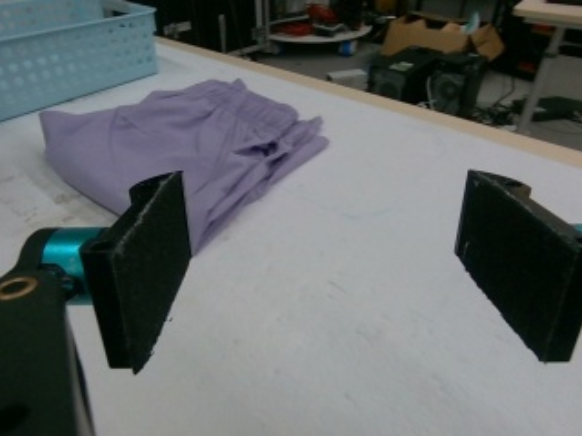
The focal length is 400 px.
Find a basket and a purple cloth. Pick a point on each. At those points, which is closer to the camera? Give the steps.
Basket: pixel (55, 49), depth ≈ 44.8 cm
Purple cloth: pixel (208, 131), depth ≈ 37.2 cm
Depths: 37.2 < 44.8
Closer: purple cloth
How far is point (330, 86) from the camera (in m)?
0.530
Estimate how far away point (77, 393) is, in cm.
4.9
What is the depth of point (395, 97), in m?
1.605
